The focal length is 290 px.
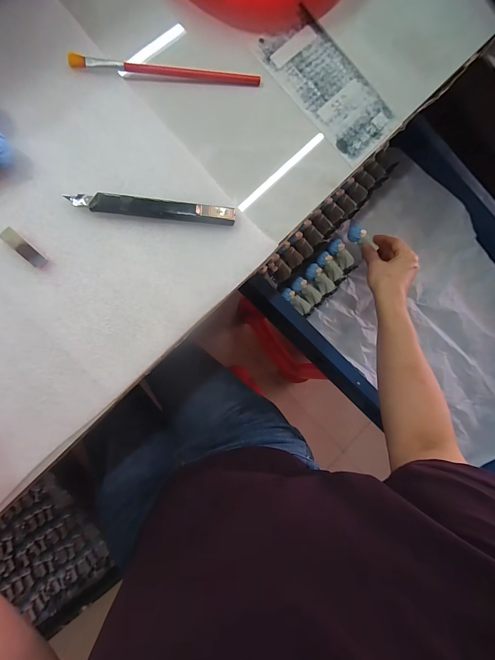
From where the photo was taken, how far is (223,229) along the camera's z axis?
0.270 metres

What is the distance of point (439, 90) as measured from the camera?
1.085 ft

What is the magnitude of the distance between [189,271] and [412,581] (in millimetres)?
265

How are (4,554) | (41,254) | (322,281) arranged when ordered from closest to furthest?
(41,254) < (322,281) < (4,554)

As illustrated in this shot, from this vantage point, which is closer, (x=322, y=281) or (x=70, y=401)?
(x=70, y=401)

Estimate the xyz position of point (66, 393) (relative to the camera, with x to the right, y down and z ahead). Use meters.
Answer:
(-0.149, 0.052, 0.243)

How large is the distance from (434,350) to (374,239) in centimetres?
23.6

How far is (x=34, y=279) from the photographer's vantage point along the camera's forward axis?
24.1 cm

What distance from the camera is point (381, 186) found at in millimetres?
548

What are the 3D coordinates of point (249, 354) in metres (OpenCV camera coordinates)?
(0.007, 0.088, 1.066)

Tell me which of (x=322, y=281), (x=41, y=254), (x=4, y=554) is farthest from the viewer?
(x=4, y=554)

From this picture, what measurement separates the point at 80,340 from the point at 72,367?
0.023 metres

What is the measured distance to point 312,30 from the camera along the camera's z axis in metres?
0.302

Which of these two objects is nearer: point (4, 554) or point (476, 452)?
point (476, 452)

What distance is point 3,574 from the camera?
2.739 feet

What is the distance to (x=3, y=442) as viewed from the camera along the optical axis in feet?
0.757

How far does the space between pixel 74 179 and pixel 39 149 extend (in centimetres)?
3.6

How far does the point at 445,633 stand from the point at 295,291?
40.3 cm

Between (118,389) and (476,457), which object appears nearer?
(118,389)

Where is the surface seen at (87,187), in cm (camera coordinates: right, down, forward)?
(-13.6, -12.1, 25.1)

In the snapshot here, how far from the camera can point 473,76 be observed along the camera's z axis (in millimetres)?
907

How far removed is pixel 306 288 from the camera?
1.596 feet

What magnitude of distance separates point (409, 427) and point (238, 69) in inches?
16.71
